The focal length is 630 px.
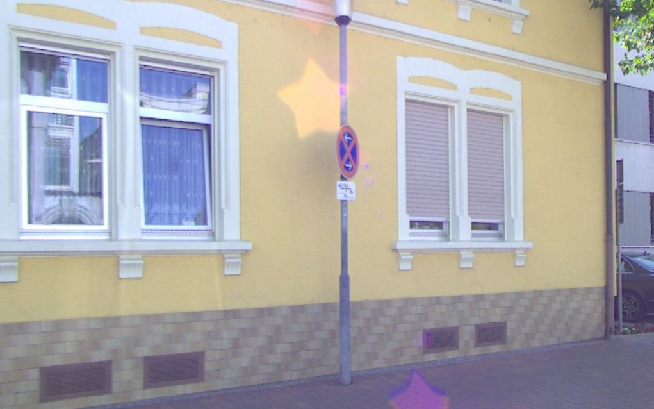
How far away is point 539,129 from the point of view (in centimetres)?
957

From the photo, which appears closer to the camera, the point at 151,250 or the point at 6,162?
the point at 6,162

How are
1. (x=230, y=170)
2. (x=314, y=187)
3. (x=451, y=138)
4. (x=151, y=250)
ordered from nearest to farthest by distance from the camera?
(x=151, y=250), (x=230, y=170), (x=314, y=187), (x=451, y=138)

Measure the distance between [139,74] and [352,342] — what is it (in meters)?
3.81

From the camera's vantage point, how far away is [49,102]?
680 centimetres

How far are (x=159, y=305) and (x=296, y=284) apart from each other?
5.11 ft

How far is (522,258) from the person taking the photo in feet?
30.3

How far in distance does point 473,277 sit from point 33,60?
5.86 meters

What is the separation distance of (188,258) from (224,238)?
0.42m

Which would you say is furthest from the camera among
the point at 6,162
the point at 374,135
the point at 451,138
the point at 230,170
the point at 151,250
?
the point at 451,138

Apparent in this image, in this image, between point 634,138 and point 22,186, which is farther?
point 634,138

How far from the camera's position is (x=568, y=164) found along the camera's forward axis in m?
9.86

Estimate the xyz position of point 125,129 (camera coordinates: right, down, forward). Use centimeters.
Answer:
(-197, -71, 655)

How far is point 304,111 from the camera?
7.63 metres

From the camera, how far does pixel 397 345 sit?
26.3 feet

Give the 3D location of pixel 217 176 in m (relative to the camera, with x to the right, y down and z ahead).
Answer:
(-1.17, -0.28, 7.05)

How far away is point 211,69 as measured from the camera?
7270mm

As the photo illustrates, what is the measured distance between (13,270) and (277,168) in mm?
2822

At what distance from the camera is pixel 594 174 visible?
10.1m

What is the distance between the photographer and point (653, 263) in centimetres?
1224

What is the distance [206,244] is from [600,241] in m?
6.70

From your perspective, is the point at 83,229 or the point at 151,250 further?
the point at 151,250

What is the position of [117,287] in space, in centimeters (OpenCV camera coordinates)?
(-205, 80, 643)
